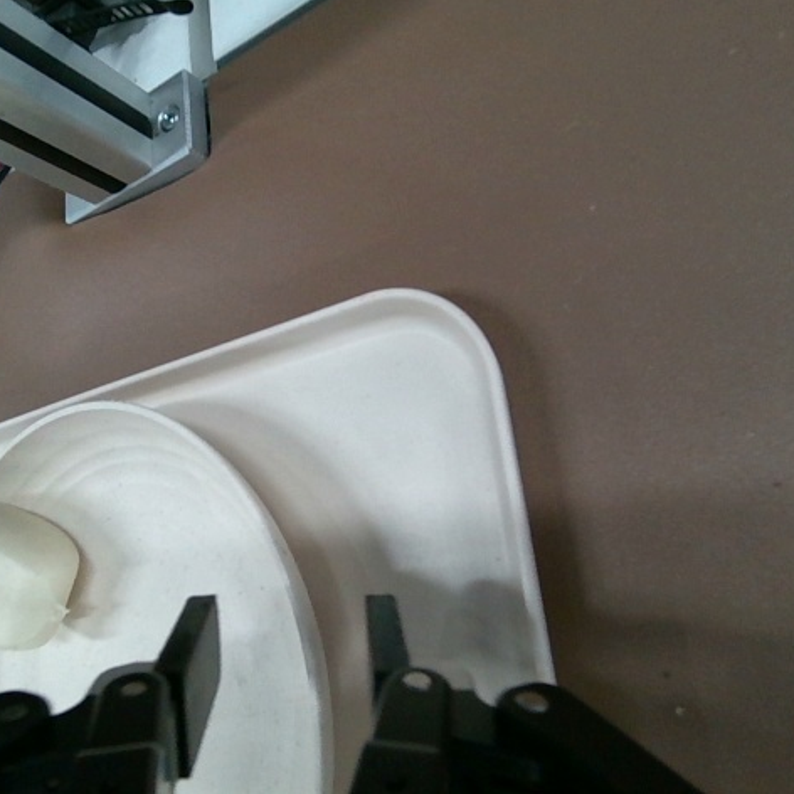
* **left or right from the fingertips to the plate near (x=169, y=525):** left
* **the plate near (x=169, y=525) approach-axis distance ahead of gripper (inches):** 3
